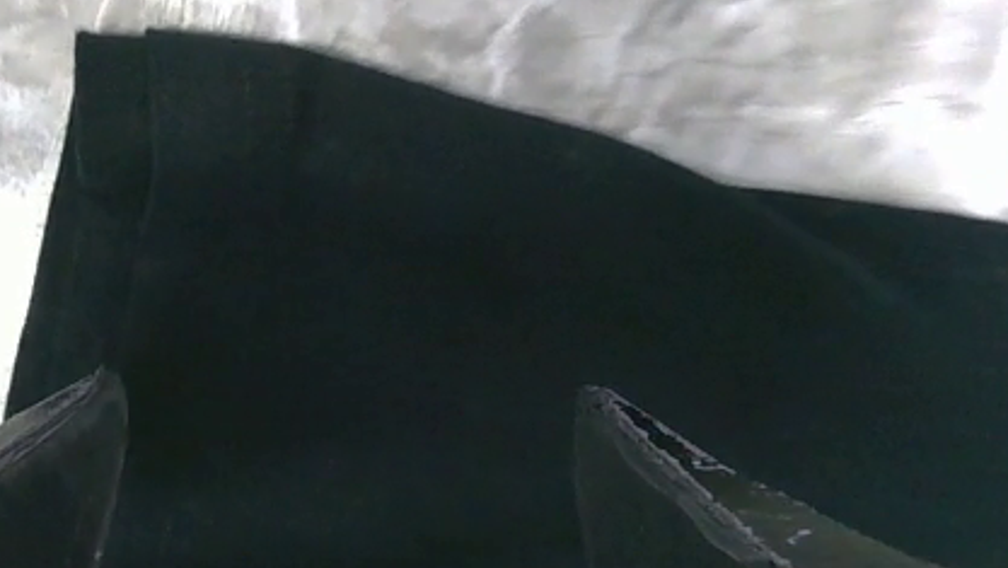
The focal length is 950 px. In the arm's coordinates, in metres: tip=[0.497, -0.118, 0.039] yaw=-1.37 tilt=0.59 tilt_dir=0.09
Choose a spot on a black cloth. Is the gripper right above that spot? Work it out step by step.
Black cloth: pixel (533, 286)
Going straight down, the gripper lands at: (342, 356)
Error right in the image ≈ 0.033 m
Error up in the image ≈ 0.013 m
Image right, in the arm's axes = (cos(yaw), sin(yaw)) = (cos(-1.37), sin(-1.37)) = (0.199, -0.980)
Image up, in the arm's axes = (-sin(yaw), cos(yaw)) = (0.980, 0.199)
Move = error right × image right + error up × image up = 0.033 × (0.199, -0.980) + 0.013 × (0.980, 0.199) = (0.019, -0.030) m
Goal = tip + move = (0.497, -0.118) + (0.019, -0.030) = (0.516, -0.148) m
Distance to move = √(0.019² + (-0.030)²) = 0.036 m
Lined up (within 0.02 m)? 0.036 ≥ 0.02, so no
